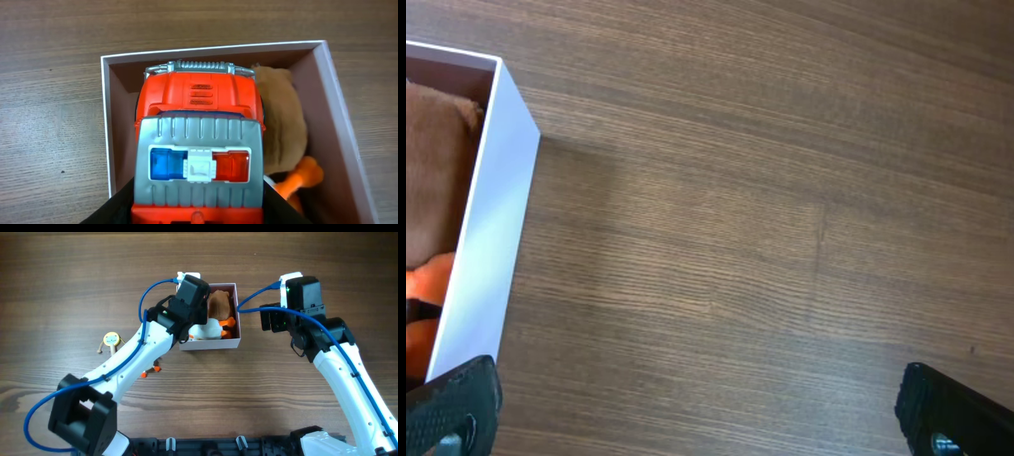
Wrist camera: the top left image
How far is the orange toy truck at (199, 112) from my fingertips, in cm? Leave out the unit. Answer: 3.9
